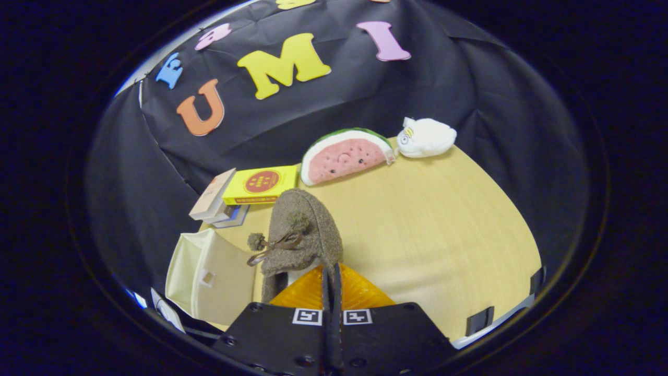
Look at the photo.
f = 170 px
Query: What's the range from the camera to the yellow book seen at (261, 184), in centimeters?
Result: roughly 55 cm
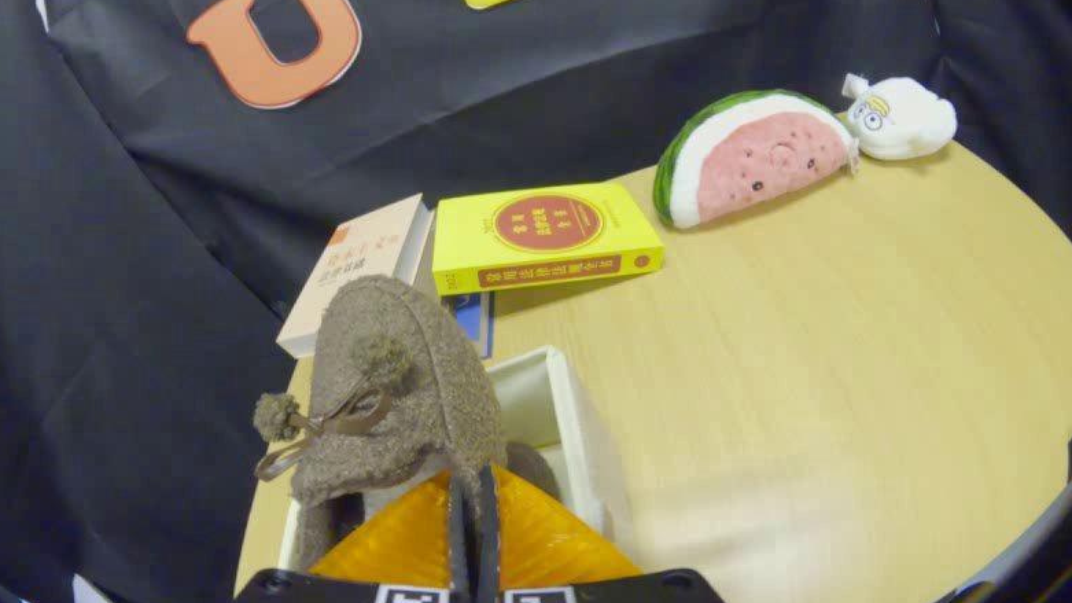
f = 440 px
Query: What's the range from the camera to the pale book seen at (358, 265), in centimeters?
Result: roughly 58 cm
